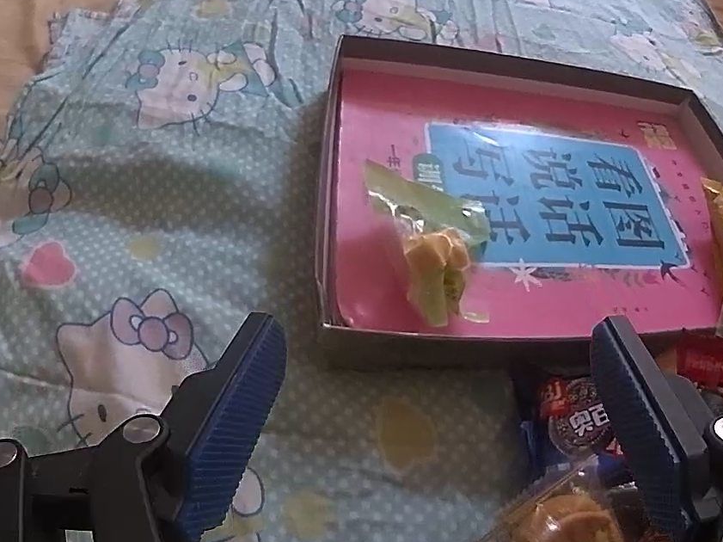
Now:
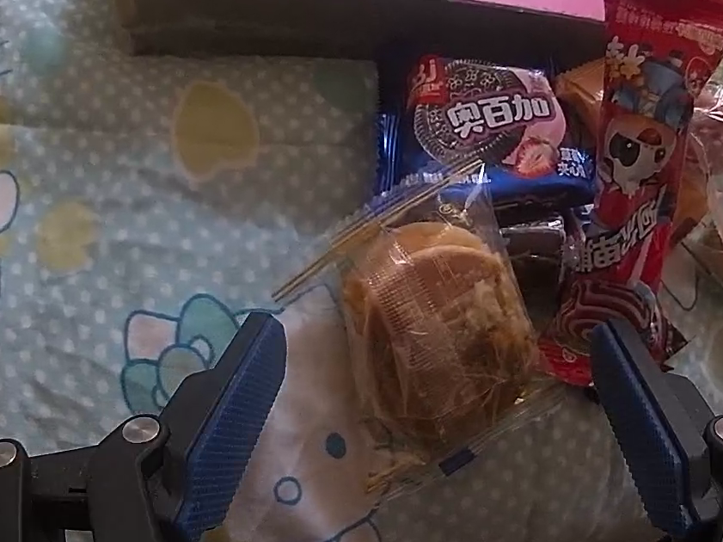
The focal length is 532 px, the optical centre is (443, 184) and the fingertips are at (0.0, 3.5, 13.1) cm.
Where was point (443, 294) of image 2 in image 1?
out of view
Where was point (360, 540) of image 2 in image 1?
out of view
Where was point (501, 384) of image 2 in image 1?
out of view
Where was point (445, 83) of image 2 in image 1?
[567, 399]
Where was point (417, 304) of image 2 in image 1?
out of view
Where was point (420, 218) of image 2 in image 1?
[558, 493]
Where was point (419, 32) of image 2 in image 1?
[542, 354]
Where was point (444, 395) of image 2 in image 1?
out of view
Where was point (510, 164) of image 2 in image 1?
[611, 450]
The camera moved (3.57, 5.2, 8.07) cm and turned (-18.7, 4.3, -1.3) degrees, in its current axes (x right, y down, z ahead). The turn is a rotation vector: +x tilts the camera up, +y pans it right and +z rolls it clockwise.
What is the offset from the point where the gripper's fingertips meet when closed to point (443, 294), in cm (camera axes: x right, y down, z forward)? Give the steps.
Same point in image 1: out of view, so can't triangulate
Depth by eye ~ 12.3 cm
Right of the camera = (x - centre x) * depth / focal length = (443 - 443) * 12.3 / 532 = 0.0 cm
Down from the camera = (y - centre y) * depth / focal length = (294 - 184) * 12.3 / 532 = 2.5 cm
Offset = (right, down, depth) - fingertips = (0.0, 2.5, 12.3) - (0.0, 3.5, 13.1) = (0.0, -1.0, -0.8) cm
If I closed now, would that point be between the fingertips? maybe
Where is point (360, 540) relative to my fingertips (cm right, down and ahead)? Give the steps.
Same point in image 1: out of view, so can't triangulate
Depth by eye ~ 11.7 cm
Right of the camera ~ -2.2 cm
Down from the camera ~ 9.5 cm
Offset = (right, down, depth) - fingertips = (-2.2, 9.5, 11.7) - (0.0, 3.5, 13.1) = (-2.2, 6.0, -1.4) cm
If I closed now, would that point be between the fingertips? no
